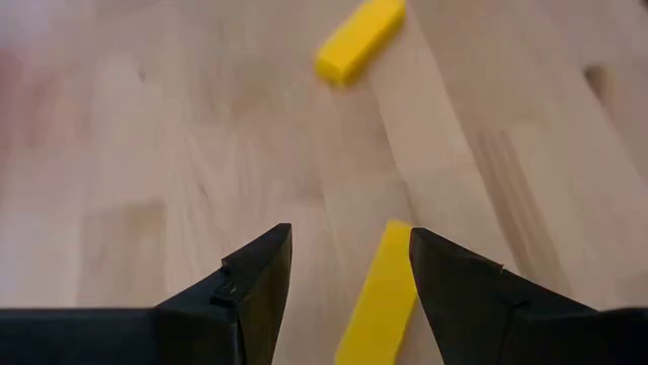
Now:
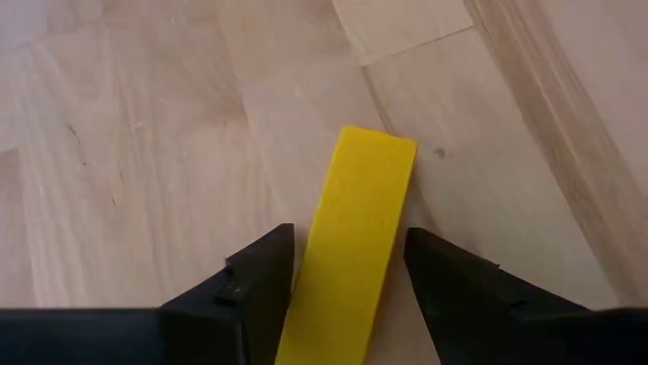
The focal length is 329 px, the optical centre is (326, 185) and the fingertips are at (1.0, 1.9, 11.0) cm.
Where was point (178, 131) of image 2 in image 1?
[277, 203]
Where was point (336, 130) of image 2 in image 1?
[382, 218]
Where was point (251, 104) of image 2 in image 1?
[327, 193]
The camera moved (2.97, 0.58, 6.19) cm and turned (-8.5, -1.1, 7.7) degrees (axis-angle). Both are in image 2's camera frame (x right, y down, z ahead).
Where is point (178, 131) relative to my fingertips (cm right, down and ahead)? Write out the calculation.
Same point in image 1: (277, 203)
Lens distortion: small
Corrected for the turn = (277, 203) rotated by (8.5, 1.1, -7.7) degrees = (283, 160)
Shift in x = 283 - 178 = 105 px
Pixels from centre = 283 - 326 = -43 px
Depth = (focal length * move right - pixels from centre * move ahead) / shift = (329 * 2.97 - (-43) * 6.19) / 105 = (977.13 - (-266.17)) / 105 = 1243.3 / 105 = 11.8 cm
Right of the camera = (x - centre x) * depth / focal length = (178 - 326) * 11.8 / 329 = -5.3 cm
Down from the camera = (y - centre y) * depth / focal length = (131 - 185) * 11.8 / 329 = -1.9 cm
Offset = (right, down, depth) - fingertips = (-5.3, -1.9, 11.8) - (1.0, 1.9, 11.0) = (-6.3, -3.8, 0.8) cm
Between the fingers? no
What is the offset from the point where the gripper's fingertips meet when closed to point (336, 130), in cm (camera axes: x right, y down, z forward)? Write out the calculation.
Same point in image 1: (382, 218)
Lens distortion: small
Corrected for the turn = (382, 218) rotated by (8.5, 1.1, -7.7) degrees = (389, 161)
Shift in x = 389 - 336 = 53 px
Pixels from centre = 389 - 326 = 63 px
Depth = (focal length * move right - pixels from centre * move ahead) / shift = (329 * 2.97 - 63 * 6.19) / 53 = (977.13 - 389.97) / 53 = 587.16 / 53 = 11.1 cm
Right of the camera = (x - centre x) * depth / focal length = (336 - 326) * 11.1 / 329 = 0.3 cm
Down from the camera = (y - centre y) * depth / focal length = (130 - 185) * 11.1 / 329 = -1.9 cm
Offset = (right, down, depth) - fingertips = (0.3, -1.9, 11.1) - (1.0, 1.9, 11.0) = (-0.7, -3.8, 0.1) cm
Between the fingers? no
